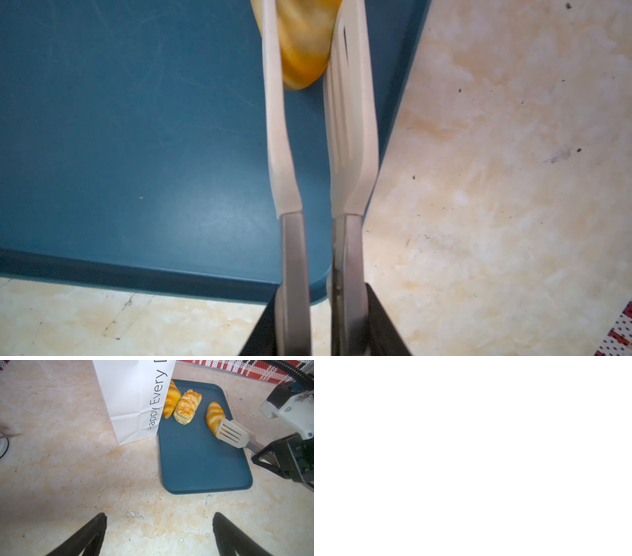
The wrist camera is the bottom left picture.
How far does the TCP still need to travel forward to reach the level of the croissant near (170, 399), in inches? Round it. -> 12 in.
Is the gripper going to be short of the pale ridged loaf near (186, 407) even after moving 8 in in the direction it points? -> Yes.
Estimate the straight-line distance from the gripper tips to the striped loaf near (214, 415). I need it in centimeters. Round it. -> 34 cm.
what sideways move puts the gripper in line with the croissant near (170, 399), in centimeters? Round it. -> Right: 4 cm.
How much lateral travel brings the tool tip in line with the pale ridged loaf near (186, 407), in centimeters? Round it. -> Right: 8 cm.
